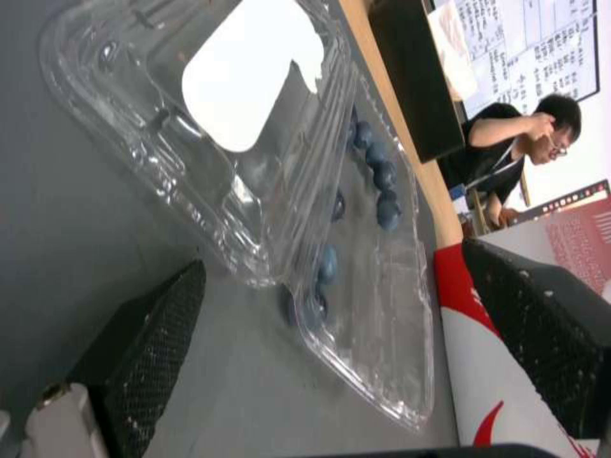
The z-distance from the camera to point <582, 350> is 69mm.
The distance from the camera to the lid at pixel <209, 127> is 142mm.
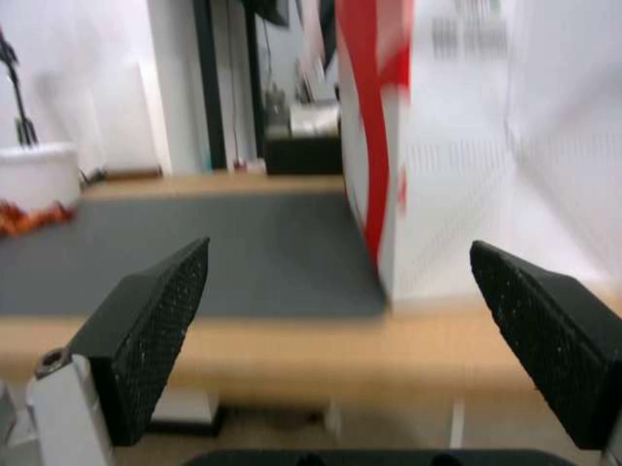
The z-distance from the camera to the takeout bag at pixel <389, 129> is 254mm.
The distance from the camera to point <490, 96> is 245mm.
